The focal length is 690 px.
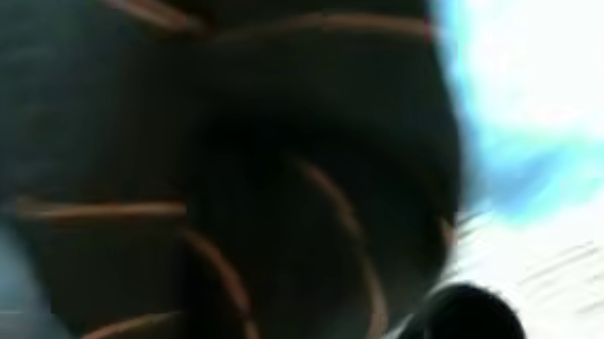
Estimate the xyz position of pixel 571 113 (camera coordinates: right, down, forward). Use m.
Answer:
(0.046, -0.010, 0.128)

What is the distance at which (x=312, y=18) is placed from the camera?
11.0 cm

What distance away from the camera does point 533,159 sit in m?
0.133

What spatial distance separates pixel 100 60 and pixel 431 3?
0.053 meters

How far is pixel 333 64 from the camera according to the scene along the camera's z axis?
114 mm

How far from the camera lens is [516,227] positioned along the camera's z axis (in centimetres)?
14.1

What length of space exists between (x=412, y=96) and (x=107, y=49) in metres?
0.052

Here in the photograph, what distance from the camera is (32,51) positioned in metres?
0.104

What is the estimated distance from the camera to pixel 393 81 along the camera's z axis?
119mm

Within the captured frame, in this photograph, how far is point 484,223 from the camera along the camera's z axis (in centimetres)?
14.0

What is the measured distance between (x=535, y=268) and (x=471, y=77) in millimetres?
47

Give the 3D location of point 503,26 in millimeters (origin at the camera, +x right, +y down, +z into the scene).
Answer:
(32, -23, 118)

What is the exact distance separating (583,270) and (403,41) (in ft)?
0.216

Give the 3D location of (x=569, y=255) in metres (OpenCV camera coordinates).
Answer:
(0.051, 0.017, 0.147)

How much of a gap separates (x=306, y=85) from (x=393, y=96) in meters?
0.015

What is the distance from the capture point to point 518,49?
0.121 metres

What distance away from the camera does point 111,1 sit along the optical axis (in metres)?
0.103
